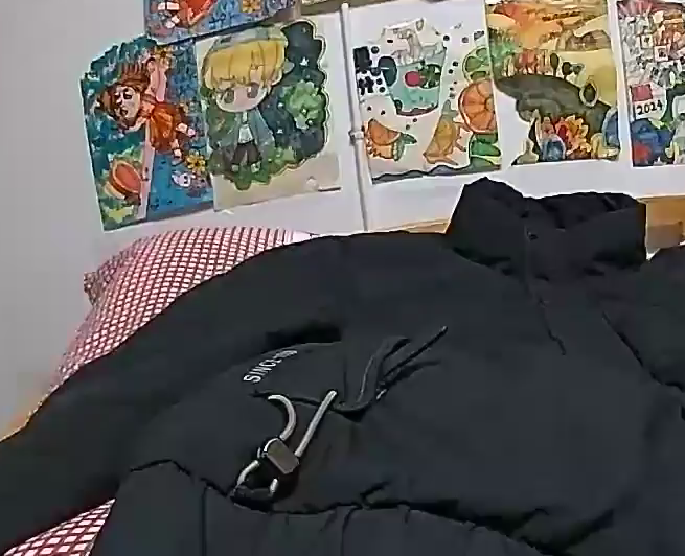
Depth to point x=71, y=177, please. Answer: 4.2 ft
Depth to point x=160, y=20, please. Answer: 4.0 ft
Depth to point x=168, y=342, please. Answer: 1.4 ft
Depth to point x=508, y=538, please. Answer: 0.5 ft
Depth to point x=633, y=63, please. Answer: 3.9 ft
